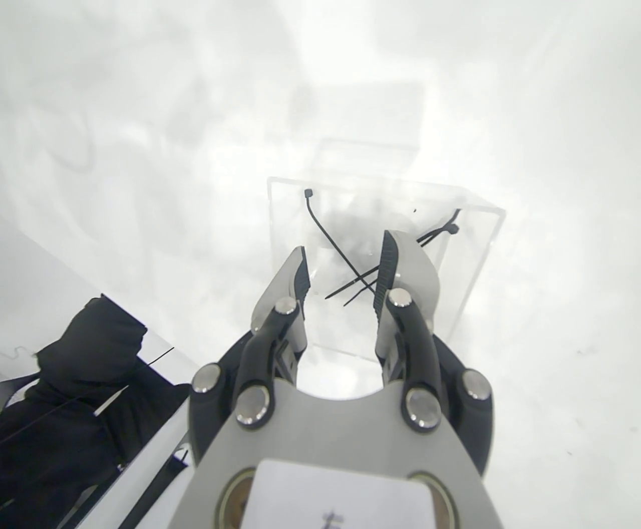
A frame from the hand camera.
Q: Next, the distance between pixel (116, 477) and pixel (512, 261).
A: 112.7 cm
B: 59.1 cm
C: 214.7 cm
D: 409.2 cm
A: A
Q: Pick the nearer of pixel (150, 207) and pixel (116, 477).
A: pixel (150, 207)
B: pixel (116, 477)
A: A
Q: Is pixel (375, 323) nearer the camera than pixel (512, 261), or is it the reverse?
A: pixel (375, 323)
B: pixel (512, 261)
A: B
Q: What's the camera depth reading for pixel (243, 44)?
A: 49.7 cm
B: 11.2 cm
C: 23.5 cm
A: B
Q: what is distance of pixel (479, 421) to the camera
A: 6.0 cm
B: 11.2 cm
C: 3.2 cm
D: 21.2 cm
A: A
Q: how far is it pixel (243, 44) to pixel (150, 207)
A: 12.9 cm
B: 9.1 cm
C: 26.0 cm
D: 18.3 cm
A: A
